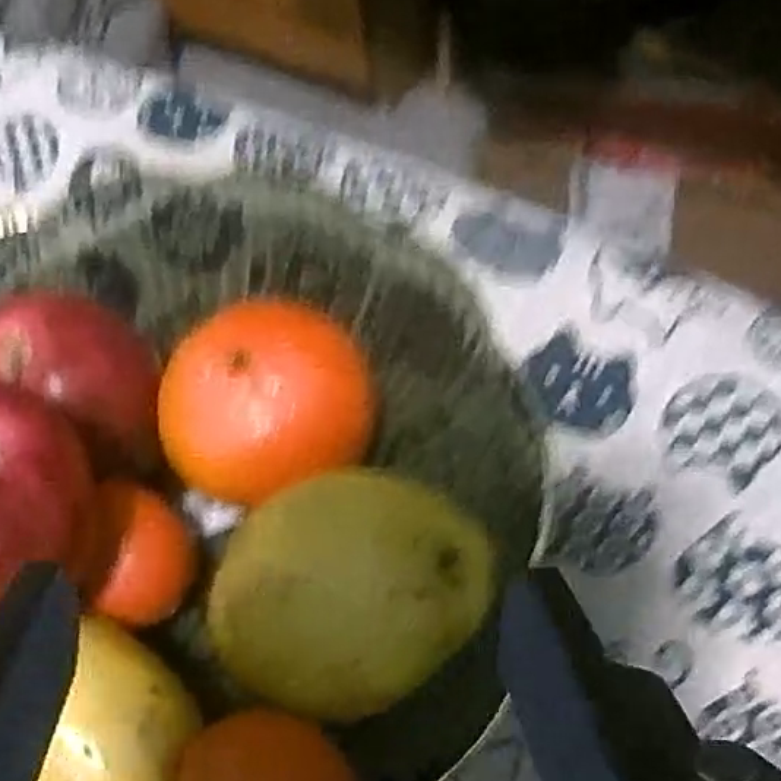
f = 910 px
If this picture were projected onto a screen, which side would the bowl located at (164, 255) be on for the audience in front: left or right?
Left.
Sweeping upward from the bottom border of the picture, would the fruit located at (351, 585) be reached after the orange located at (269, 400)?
No.
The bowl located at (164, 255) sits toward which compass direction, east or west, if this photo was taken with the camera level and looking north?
West.
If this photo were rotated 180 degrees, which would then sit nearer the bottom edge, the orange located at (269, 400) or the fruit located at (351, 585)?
The orange.
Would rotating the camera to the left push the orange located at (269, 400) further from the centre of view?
No.
